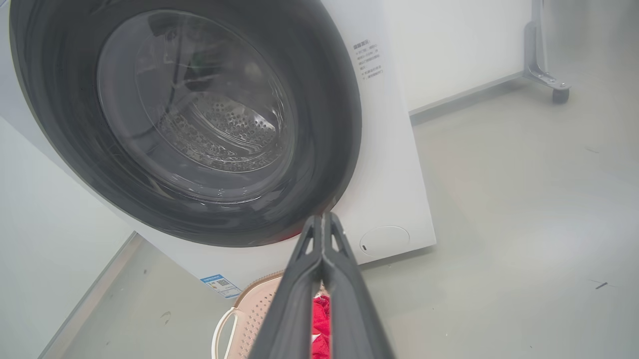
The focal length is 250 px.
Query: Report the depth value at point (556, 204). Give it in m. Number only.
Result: 0.471
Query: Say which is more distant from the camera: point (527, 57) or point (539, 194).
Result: point (527, 57)
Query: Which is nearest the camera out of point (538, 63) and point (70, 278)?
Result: point (538, 63)
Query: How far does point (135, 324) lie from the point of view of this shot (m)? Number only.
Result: 0.759
